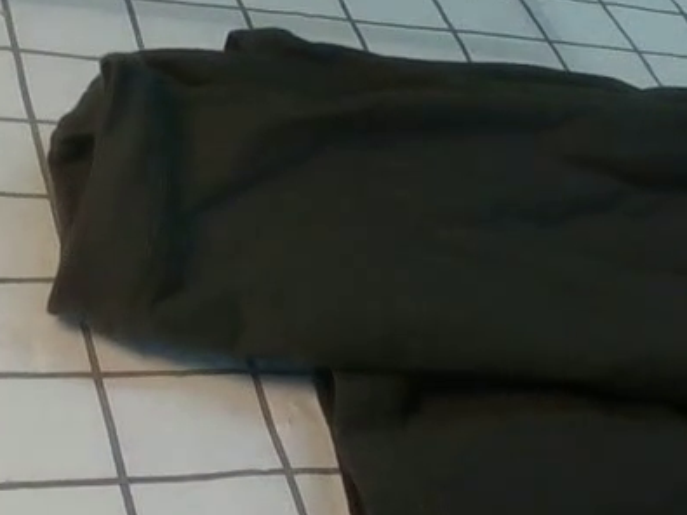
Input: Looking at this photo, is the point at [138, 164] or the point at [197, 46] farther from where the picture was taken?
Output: The point at [197, 46].
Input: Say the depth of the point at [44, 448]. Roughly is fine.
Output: 436 mm, roughly.
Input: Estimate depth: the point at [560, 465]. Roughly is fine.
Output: That's 459 mm.
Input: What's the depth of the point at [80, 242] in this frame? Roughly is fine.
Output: Estimated at 466 mm.
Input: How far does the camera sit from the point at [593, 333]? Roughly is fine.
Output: I'd say 483 mm.
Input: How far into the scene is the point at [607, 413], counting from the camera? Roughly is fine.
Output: It's about 474 mm away.
